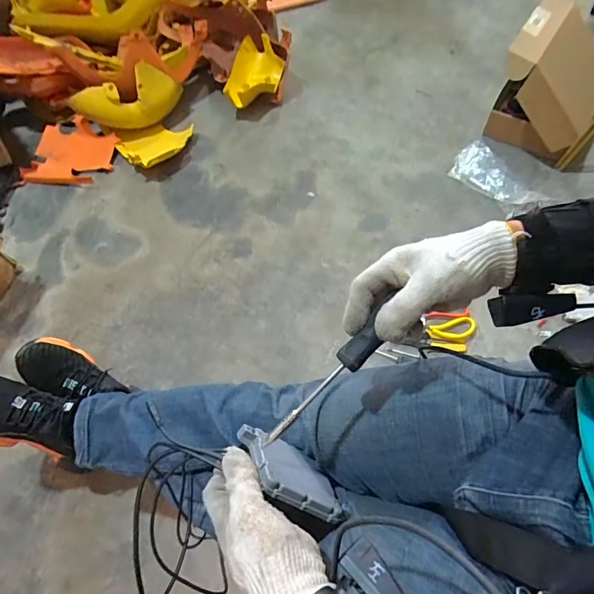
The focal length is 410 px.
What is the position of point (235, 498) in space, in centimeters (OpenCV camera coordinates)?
(-5.3, 17.3, 35.1)

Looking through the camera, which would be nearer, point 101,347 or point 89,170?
point 101,347

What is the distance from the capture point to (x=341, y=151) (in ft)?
3.932

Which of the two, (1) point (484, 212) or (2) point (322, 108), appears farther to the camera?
(2) point (322, 108)

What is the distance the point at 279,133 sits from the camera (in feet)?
4.007

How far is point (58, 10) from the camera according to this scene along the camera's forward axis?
1115 millimetres

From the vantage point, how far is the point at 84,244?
1.095m

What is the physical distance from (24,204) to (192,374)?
0.725 m

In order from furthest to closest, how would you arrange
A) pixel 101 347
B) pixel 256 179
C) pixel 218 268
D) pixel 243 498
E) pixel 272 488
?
1. pixel 256 179
2. pixel 218 268
3. pixel 101 347
4. pixel 272 488
5. pixel 243 498

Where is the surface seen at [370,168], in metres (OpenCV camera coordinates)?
(0.215, -0.372, 1.182)

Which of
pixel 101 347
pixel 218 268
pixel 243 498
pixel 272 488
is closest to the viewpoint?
pixel 243 498

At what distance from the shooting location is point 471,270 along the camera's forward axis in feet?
1.204

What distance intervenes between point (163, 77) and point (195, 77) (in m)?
0.134

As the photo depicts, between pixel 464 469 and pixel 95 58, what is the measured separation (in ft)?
4.351

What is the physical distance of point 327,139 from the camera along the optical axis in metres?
1.216

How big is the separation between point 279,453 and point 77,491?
59.4 cm

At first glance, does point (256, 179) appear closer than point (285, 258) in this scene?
No

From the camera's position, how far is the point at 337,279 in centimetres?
103.6

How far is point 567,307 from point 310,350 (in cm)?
61.5

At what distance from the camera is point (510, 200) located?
107.7 centimetres

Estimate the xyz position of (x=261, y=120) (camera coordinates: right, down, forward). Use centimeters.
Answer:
(-10.9, -54.5, 125.8)

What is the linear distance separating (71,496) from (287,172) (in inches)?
37.05

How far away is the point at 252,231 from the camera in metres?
1.101
